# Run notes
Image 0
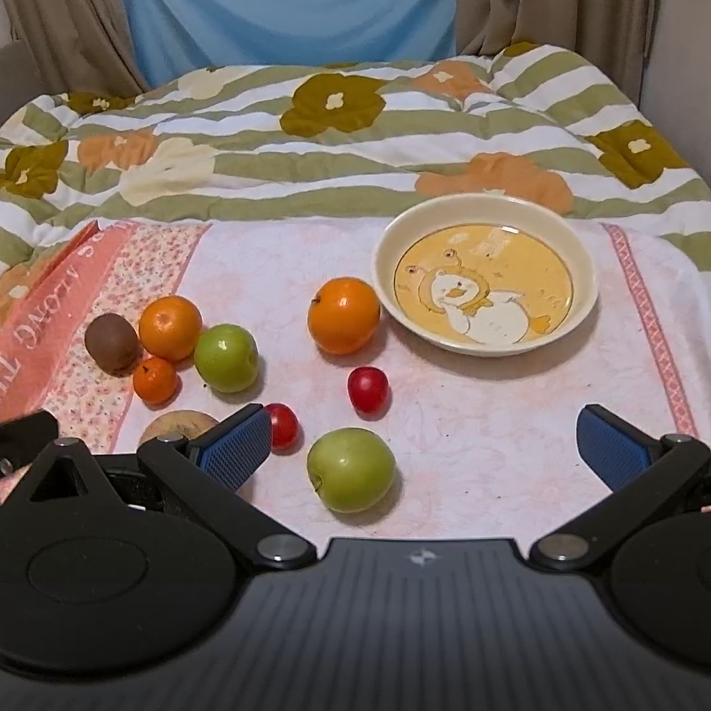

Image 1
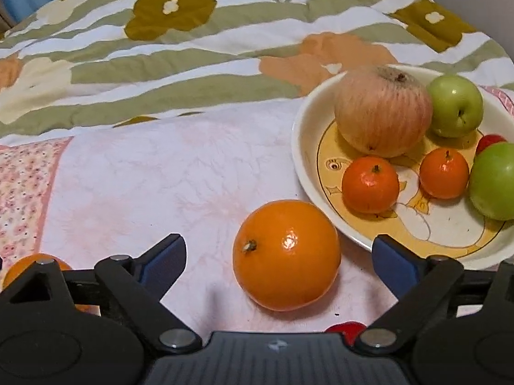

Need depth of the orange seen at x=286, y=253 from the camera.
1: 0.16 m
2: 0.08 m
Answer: 1
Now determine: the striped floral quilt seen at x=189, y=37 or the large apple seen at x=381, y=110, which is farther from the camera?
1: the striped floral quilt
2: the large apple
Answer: 1
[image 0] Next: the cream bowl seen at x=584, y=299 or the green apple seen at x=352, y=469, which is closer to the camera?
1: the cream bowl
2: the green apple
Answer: 2
